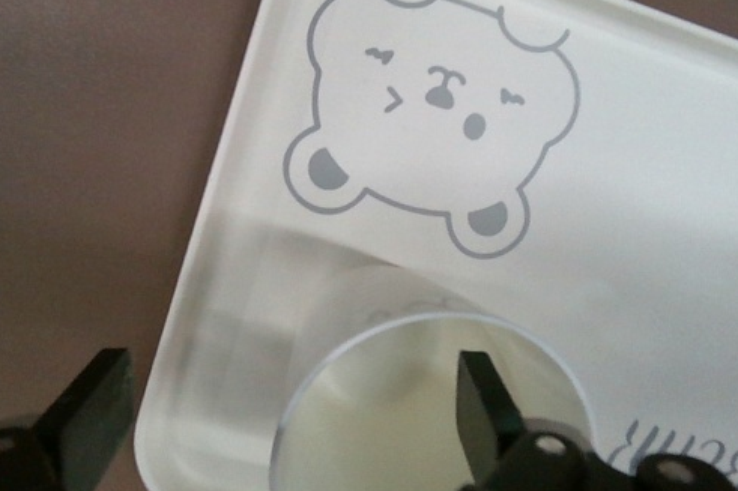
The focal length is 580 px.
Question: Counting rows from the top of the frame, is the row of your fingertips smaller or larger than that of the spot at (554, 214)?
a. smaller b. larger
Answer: b.

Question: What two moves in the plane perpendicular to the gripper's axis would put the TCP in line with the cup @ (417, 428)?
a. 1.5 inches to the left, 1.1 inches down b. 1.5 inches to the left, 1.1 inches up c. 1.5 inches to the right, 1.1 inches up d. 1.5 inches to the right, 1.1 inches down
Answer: d.

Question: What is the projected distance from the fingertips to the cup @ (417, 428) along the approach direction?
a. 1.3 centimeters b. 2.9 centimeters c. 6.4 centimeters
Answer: b.

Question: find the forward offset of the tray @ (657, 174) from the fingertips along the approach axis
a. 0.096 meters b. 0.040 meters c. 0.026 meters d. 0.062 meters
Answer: d.

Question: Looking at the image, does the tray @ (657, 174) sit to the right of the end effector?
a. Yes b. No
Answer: a.

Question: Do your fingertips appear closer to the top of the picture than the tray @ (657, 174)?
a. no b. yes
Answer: a.

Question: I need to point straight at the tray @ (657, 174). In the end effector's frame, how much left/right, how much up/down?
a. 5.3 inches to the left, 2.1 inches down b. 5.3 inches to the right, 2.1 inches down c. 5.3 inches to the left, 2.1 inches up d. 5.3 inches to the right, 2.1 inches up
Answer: d.

